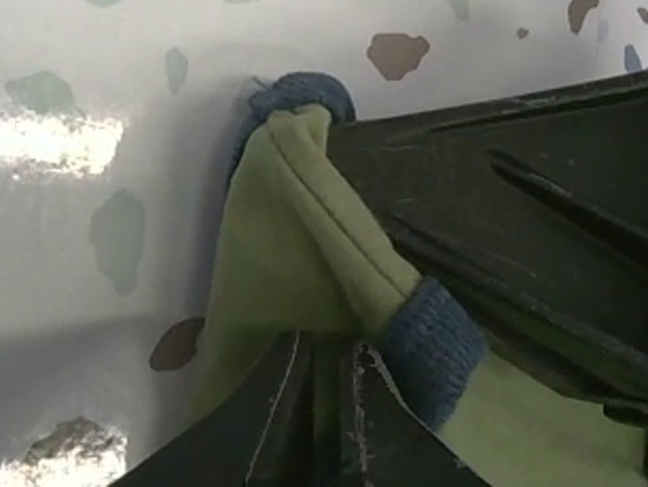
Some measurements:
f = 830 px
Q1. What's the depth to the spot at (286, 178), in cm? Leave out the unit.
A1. 14.5

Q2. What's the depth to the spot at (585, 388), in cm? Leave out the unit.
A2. 17.5

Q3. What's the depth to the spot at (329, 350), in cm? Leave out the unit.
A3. 14.3

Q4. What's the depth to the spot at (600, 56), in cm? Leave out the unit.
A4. 25.8

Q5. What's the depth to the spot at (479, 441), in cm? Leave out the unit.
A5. 23.2

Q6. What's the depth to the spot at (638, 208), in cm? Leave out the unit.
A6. 15.4

